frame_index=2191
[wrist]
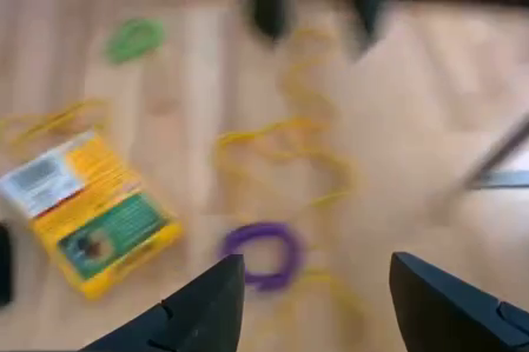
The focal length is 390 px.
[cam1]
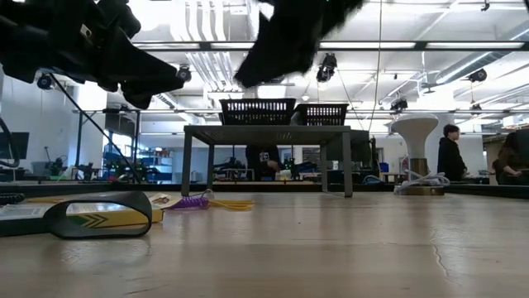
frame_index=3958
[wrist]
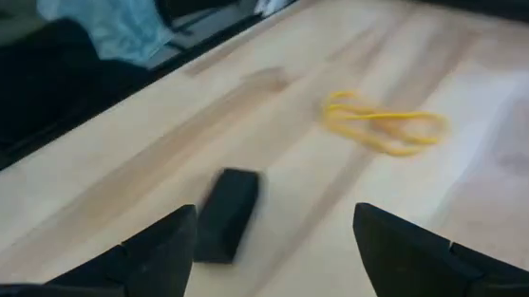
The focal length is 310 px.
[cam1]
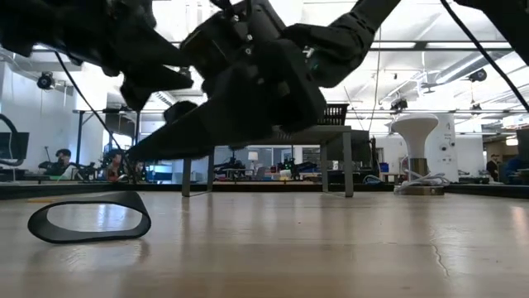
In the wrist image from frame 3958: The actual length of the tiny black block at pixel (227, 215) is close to 5.0 centimeters.
